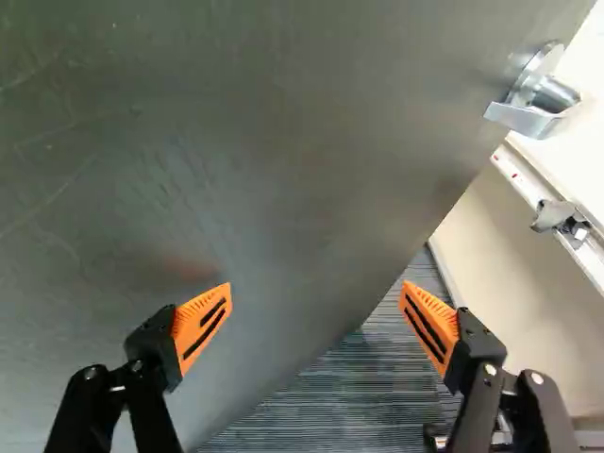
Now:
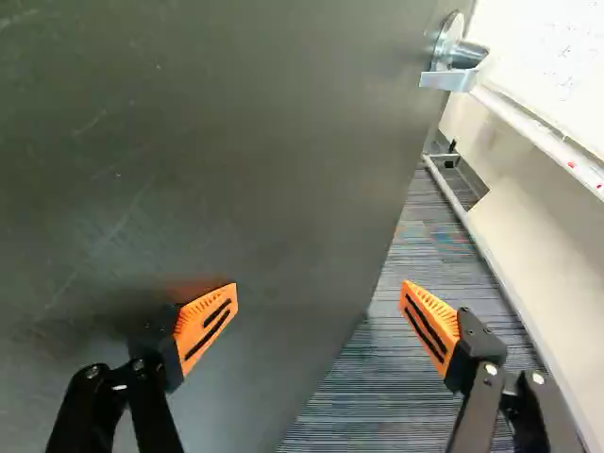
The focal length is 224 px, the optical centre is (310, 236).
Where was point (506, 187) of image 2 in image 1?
hidden
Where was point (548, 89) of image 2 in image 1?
hidden
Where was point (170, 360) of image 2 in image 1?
on the gripper
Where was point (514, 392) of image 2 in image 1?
on the gripper
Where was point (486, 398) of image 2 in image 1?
on the gripper
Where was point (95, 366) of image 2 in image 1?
on the gripper
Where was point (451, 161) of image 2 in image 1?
hidden
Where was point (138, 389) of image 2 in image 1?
on the gripper
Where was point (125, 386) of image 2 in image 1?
on the gripper
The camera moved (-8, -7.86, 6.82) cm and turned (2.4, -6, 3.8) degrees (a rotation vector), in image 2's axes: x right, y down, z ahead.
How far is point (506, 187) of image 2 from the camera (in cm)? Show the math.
In image 1: hidden, so can't triangulate
Depth ≈ 118.1 cm
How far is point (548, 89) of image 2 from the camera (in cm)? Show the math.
In image 1: hidden, so can't triangulate
Depth ≈ 76.6 cm
